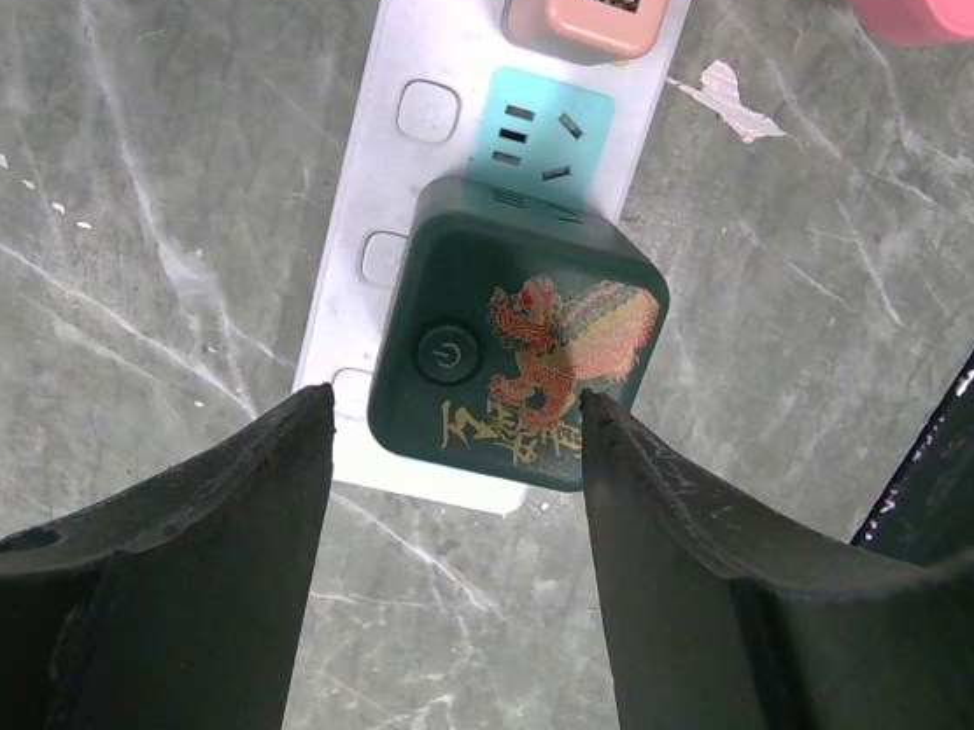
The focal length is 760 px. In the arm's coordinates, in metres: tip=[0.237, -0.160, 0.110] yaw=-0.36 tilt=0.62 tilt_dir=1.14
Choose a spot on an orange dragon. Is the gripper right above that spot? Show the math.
Orange dragon: at (578, 340)
Going straight down, the gripper lands at: (455, 382)
Offset right in the image ≈ 0.027 m
Offset up in the image ≈ 0.009 m
Image right, in the arm's axes = (cos(yaw), sin(yaw)) = (cos(-0.36), sin(-0.36)) = (0.936, -0.352)
Image up, in the arm's axes = (-sin(yaw), cos(yaw)) = (0.352, 0.936)
Move = offset right × image right + offset up × image up = 0.027 × (0.936, -0.352) + 0.009 × (0.352, 0.936) = (0.028, -0.001) m
New position = tip + move = (0.237, -0.160) + (0.028, -0.001) = (0.265, -0.161) m
Distance to move = √(0.028² + (-0.001)²) = 0.028 m
Lined up (within 0.02 m)? 0.028 ≥ 0.02, so no
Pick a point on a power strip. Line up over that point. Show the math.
Power strip: at (449, 81)
Going straight down, the gripper lands at: (455, 382)
Offset right in the image ≈ -0.001 m
Offset up in the image ≈ 0.064 m
Image right, in the arm's axes = (cos(yaw), sin(yaw)) = (cos(-0.36), sin(-0.36)) = (0.936, -0.352)
Image up, in the arm's axes = (-sin(yaw), cos(yaw)) = (0.352, 0.936)
Move = offset right × image right + offset up × image up = -0.001 × (0.936, -0.352) + 0.064 × (0.352, 0.936) = (0.022, 0.060) m
New position = tip + move = (0.237, -0.160) + (0.022, 0.060) = (0.259, -0.100) m
Distance to move = √(0.022² + 0.060²) = 0.064 m
Lined up before moving (within 0.02 m)? 0.064 ≥ 0.02, so no
